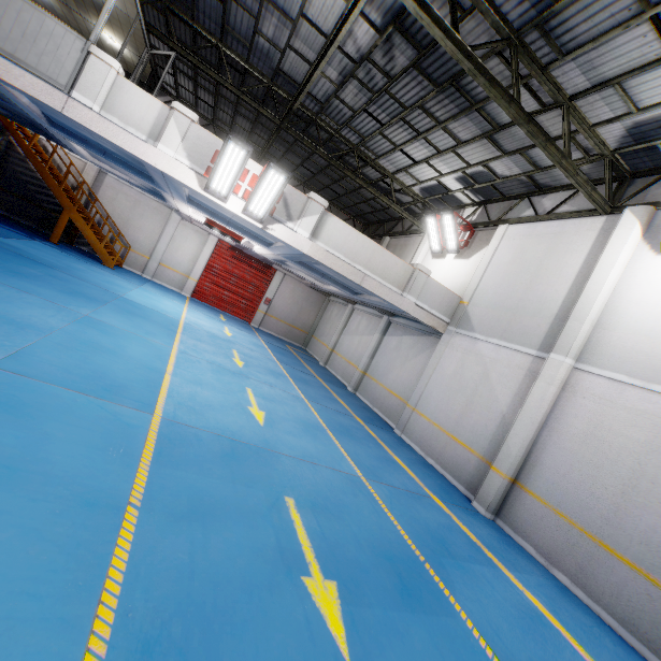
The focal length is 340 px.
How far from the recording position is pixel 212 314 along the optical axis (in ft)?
58.1

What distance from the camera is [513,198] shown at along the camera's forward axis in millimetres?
11804

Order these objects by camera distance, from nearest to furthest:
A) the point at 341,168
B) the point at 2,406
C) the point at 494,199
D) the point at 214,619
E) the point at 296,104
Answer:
the point at 214,619 < the point at 2,406 < the point at 296,104 < the point at 494,199 < the point at 341,168

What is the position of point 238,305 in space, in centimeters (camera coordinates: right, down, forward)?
(-564, -151, 2095)

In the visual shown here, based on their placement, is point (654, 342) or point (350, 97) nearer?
point (654, 342)

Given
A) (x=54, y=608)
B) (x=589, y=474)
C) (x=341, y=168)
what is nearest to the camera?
(x=54, y=608)

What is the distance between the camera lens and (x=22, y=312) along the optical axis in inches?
250

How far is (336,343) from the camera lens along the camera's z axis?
19.1 m

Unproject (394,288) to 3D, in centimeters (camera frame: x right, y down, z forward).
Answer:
(208, -135, 1108)

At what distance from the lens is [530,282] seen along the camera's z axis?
986 centimetres

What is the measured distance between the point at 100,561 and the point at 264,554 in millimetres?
1503

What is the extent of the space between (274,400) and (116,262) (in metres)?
13.7

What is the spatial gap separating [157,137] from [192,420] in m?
6.70

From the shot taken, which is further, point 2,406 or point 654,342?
point 654,342

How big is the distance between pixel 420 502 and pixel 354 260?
6.65 metres

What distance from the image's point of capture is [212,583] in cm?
291

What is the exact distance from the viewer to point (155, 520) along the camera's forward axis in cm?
325

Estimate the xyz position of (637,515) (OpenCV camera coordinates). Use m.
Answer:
(5.34, 3.21, 6.02)

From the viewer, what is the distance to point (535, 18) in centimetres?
637

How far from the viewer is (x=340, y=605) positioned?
3.36 m

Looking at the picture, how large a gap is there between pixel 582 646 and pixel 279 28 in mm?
14639

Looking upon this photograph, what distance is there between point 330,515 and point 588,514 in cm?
531

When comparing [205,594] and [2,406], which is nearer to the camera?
[205,594]
